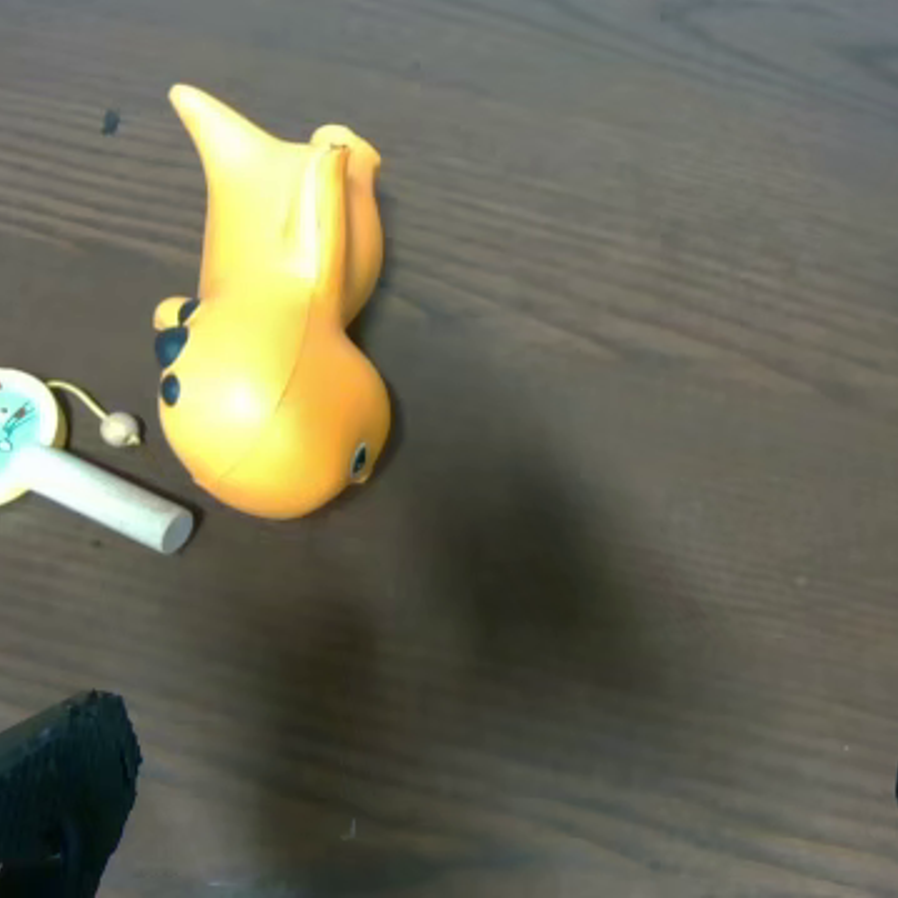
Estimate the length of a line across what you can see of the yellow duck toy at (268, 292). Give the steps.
Physical size ≈ 12.5 cm
Opposite edges: (262, 130), (277, 515)
Size in pixels = √((277 - 262)² + (515 - 130)²) = 385 px
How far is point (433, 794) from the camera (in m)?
0.23
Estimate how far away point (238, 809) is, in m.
0.23
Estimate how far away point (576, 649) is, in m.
0.26
